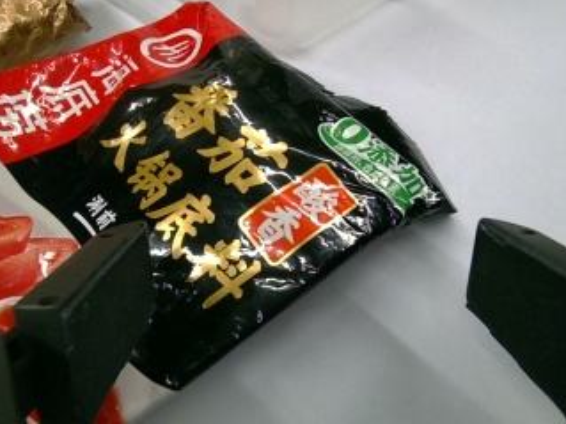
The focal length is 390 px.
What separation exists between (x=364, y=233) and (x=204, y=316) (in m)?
0.049

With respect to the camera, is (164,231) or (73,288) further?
(164,231)

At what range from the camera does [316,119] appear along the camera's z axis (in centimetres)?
12.7

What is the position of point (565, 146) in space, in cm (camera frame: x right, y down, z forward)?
(12.6, -2.9, 17.4)

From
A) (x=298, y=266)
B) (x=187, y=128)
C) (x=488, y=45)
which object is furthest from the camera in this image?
(x=488, y=45)

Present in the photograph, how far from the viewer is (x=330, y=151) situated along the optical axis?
11.9 cm

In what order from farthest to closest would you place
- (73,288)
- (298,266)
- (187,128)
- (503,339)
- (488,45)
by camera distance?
(488,45) > (187,128) > (298,266) > (503,339) > (73,288)

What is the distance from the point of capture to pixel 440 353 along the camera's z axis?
4.76 inches

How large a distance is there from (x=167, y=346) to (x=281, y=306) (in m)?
0.030

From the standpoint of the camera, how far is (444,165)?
0.165 meters

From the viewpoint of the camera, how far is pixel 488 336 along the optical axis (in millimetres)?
124

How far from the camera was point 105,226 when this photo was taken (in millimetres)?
114

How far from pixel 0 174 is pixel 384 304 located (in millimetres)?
134

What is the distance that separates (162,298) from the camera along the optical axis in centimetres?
10.2

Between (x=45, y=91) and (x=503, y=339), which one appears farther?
(x=45, y=91)

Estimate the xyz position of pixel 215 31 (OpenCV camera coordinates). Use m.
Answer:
(-0.027, -0.074, 0.156)

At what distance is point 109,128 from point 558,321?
0.135 meters

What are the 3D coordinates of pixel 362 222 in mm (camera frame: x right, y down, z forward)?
(23, 3, 110)

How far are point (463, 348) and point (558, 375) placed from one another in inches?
2.22

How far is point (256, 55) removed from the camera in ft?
0.471

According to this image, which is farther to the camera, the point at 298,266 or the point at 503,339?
the point at 298,266

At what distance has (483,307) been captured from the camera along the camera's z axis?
88mm
